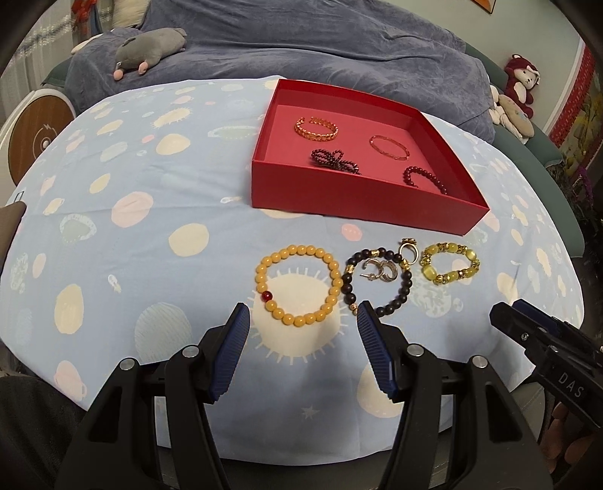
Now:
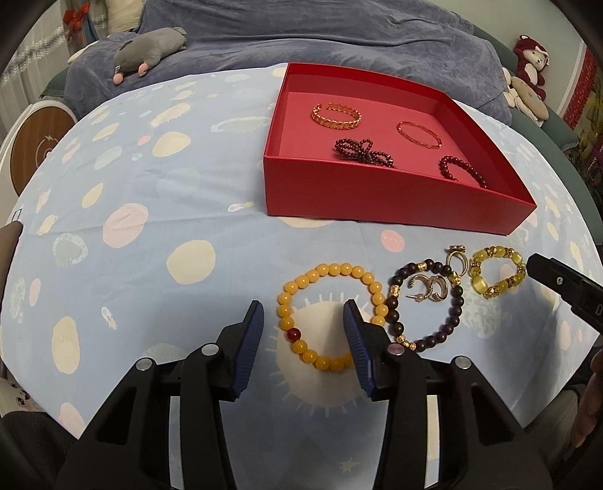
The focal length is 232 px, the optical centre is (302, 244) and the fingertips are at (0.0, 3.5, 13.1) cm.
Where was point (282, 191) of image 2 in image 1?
[265, 189]
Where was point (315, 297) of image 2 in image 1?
[285, 270]
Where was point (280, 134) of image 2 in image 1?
[267, 142]
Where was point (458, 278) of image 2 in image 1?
[407, 264]
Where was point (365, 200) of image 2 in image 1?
[329, 198]
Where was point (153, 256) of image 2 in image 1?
[156, 235]
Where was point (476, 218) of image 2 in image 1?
[428, 217]
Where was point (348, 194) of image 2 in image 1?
[315, 192]
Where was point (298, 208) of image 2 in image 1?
[277, 203]
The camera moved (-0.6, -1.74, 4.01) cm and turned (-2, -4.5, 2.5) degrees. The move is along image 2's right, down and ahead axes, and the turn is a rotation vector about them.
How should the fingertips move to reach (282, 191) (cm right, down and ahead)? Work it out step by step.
In image 1: (265, 189)
Lens distortion: too large to triangulate
Depth by eye ~ 13.8 cm
Right of the camera = (x - centre x) * depth / focal length = (282 - 302) * 13.8 / 232 = -1.2 cm
Down from the camera = (y - centre y) * depth / focal length = (191 - 244) * 13.8 / 232 = -3.2 cm
From the fingertips = (right, down, depth) - fingertips = (-1.2, -3.2, 13.8) - (0.0, 3.5, 13.1) = (-1.2, -6.7, 0.7) cm
Would the fingertips close on that exact spot? no
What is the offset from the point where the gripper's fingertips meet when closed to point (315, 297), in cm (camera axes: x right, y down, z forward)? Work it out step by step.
In image 1: (285, 270)
Lens distortion: small
Corrected for the turn = (285, 270) rotated by (2, 4.5, -2.5) degrees = (304, 262)
Parallax in y = 262 - 297 = -35 px
Pixels from centre = 262 - 244 = 18 px
Depth = (focal length * move down - pixels from centre * move ahead) / parallax = (232 * (-1.74) - 18 * 4.01) / (-35) = (-403.68 - 72.18) / (-35) = -475.86 / (-35) = 13.6 cm
Right of the camera = (x - centre x) * depth / focal length = (315 - 302) * 13.6 / 232 = 0.8 cm
Down from the camera = (y - centre y) * depth / focal length = (297 - 244) * 13.6 / 232 = 3.1 cm
From the fingertips = (right, down, depth) - fingertips = (0.8, 3.1, 13.6) - (0.0, 3.5, 13.1) = (0.8, -0.4, 0.5) cm
Would the fingertips close on that exact spot? maybe
